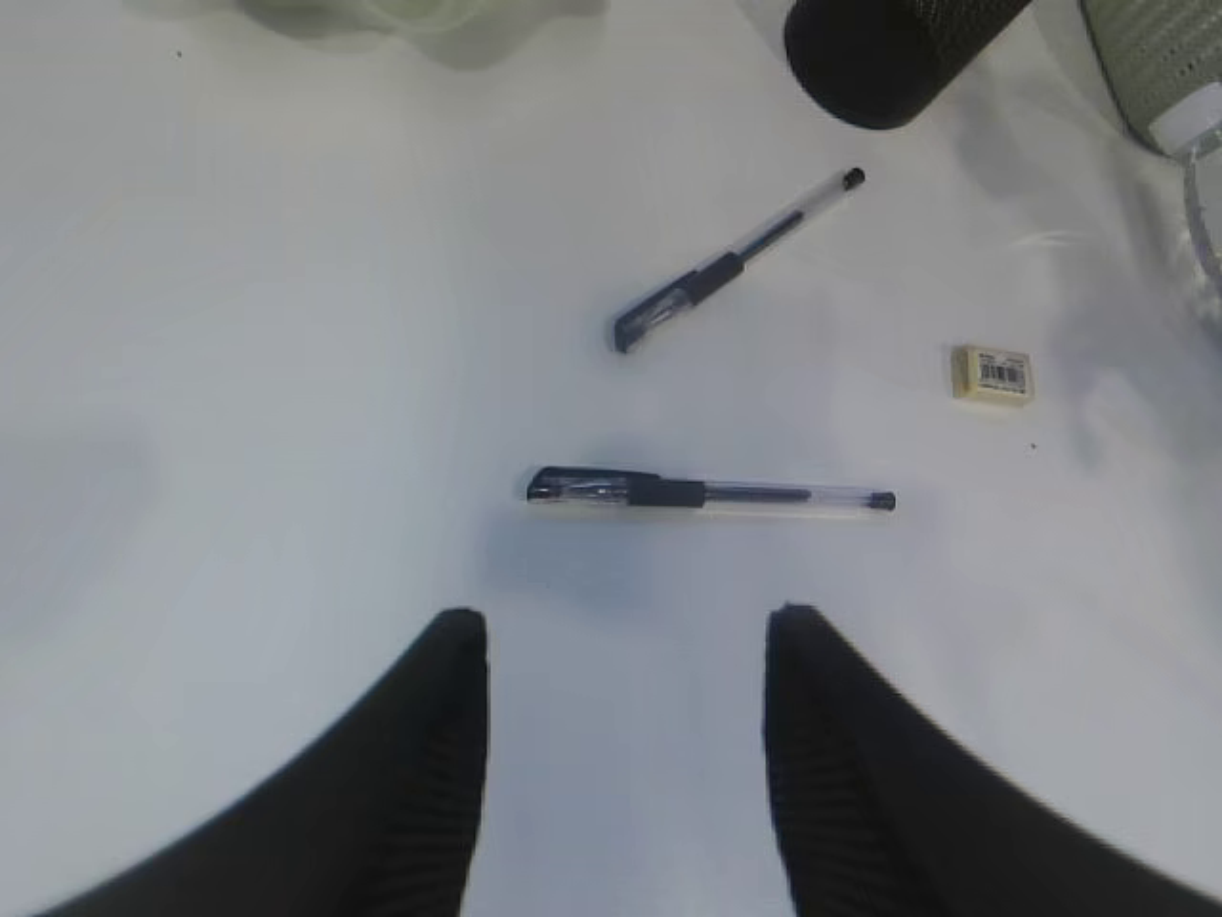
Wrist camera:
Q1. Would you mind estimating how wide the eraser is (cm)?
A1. 2.4

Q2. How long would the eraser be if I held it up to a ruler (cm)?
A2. 3.5

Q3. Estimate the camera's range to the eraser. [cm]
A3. 40.5

